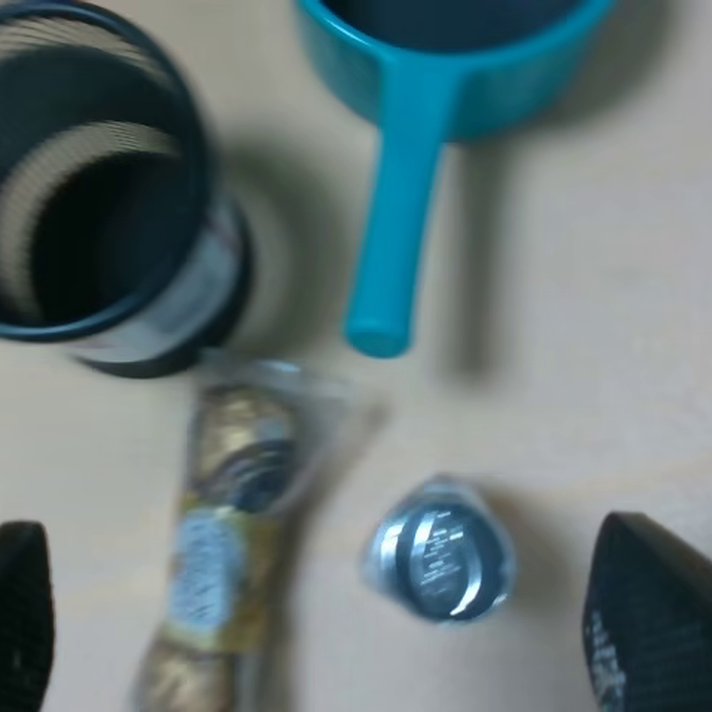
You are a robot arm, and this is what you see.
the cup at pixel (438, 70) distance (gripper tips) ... 0.18 meters.
